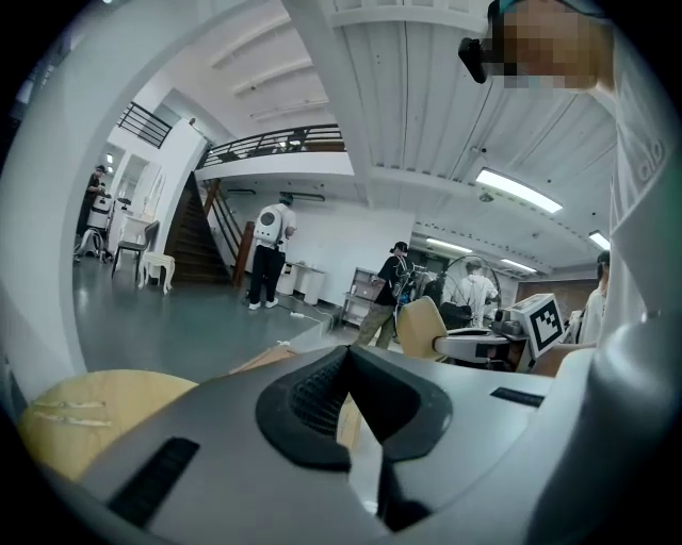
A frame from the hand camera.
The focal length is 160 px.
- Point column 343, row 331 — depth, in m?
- That's 2.991 meters.
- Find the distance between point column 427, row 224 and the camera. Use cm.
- 379.2 centimeters, roughly.
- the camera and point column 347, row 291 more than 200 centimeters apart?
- yes
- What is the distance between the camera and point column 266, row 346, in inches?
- 54.3 inches.
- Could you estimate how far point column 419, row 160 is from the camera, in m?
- About 1.896 meters.
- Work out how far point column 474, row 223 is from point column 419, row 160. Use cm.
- That's roughly 213.9 centimeters.
